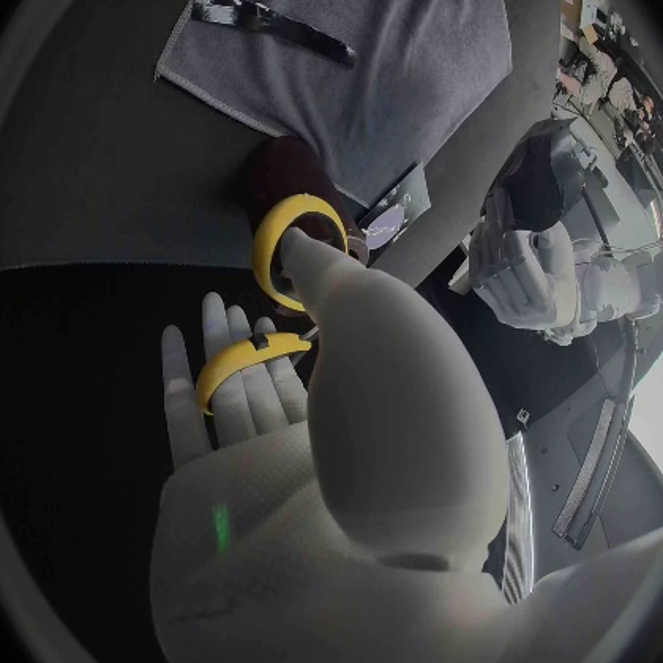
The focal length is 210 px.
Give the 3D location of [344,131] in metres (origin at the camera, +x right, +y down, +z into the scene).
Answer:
(0.013, -0.162, 0.177)

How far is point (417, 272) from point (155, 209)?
0.630 m

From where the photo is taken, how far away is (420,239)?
45.0cm

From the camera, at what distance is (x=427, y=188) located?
31.3cm

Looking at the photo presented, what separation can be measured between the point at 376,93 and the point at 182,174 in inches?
7.47

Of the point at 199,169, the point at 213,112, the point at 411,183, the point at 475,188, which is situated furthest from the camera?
the point at 475,188

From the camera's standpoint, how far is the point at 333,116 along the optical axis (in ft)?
0.520

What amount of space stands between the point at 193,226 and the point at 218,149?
0.071 metres

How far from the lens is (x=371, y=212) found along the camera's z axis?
29.4 cm

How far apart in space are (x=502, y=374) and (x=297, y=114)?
2.354 m

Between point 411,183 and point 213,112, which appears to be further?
point 411,183

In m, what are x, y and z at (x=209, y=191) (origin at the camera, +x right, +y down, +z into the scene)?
(-0.114, -0.102, 0.161)

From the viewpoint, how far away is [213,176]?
0.499 feet

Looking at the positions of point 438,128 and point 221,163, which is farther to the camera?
point 438,128

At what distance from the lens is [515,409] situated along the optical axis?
1.578m

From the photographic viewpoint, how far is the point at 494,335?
1744mm

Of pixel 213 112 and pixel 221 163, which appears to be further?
pixel 221 163

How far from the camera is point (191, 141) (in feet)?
0.391

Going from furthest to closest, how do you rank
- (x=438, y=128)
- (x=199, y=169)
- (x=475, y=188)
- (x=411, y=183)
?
1. (x=475, y=188)
2. (x=411, y=183)
3. (x=438, y=128)
4. (x=199, y=169)

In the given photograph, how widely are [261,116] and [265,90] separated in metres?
0.018

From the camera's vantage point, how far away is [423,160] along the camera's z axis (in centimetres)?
25.1

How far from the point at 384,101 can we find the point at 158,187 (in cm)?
22.4

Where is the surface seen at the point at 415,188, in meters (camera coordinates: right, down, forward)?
(0.135, -0.183, 0.293)
